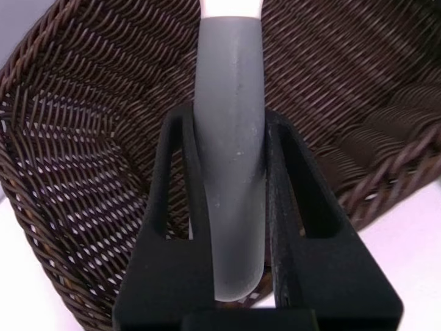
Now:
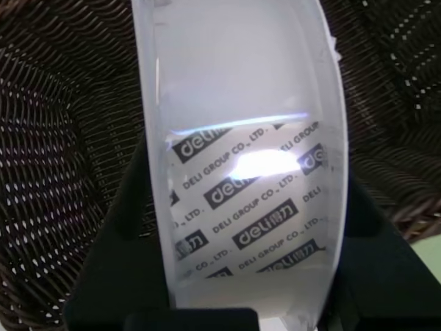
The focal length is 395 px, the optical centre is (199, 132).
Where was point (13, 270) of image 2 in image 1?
[92, 291]
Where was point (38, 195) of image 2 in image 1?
[102, 220]
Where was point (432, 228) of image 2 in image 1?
out of view
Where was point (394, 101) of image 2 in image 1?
[425, 19]
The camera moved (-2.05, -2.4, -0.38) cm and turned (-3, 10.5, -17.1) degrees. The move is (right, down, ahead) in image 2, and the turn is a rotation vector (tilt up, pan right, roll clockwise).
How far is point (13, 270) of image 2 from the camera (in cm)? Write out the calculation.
In image 1: (92, 291)
Lens distortion: small
With the camera's turn undone = (92, 291) rotated by (3, -10.5, 17.1) degrees = (-30, 228)
Disparity in x = -30 - 13 = -43 px
Pixels from centre = -30 - 199 = -229 px
Depth = (focal length · move right - pixels from centre · move ahead) / disparity = (395 · (-2.05) - (-229) · (-0.38)) / (-43) = (-809.75 - 87.02) / (-43) = -896.77 / (-43) = 20.9 cm
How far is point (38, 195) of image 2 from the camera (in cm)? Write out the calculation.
In image 1: (102, 220)
Lens distortion: small
With the camera's turn undone = (102, 220) rotated by (3, -10.5, 17.1) degrees = (2, 159)
Disparity in x = 2 - 38 = -36 px
Pixels from centre = 2 - 199 = -197 px
Depth = (focal length · move right - pixels from centre · move ahead) / disparity = (395 · (-2.05) - (-197) · (-0.38)) / (-36) = (-809.75 - 74.86) / (-36) = -884.61 / (-36) = 24.6 cm
